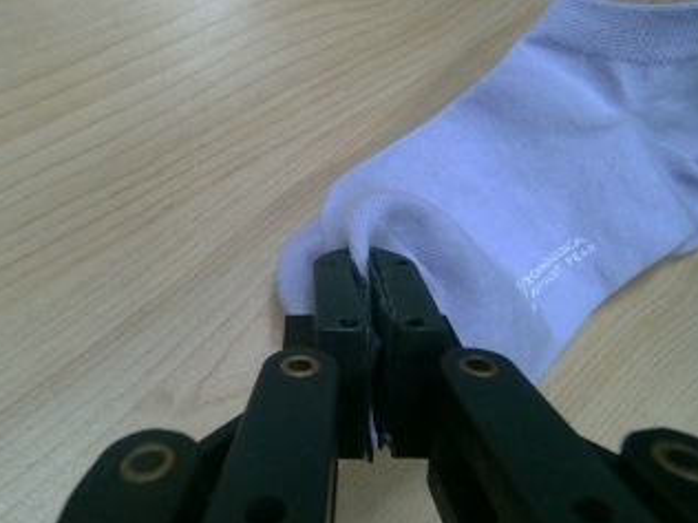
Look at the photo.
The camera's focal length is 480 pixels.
- camera to the surface at (195, 418) distance pls
I need it in cm. Number only.
= 12.7
- What depth does the camera see the surface at (217, 415) at in cm? Number only.
= 12.8
- So which is further, the surface at (47, 398) or the surface at (679, 340)?
= surface at (679, 340)
- which one is more distant the surface at (502, 38) or the surface at (690, 100)
= surface at (502, 38)
- Measure the straight-line distance from the surface at (679, 340) to the surface at (502, 38). I need it in cm. Number only.
= 14.7
- Is the surface at (228, 164) more distant from the camera than 20cm?
= No.
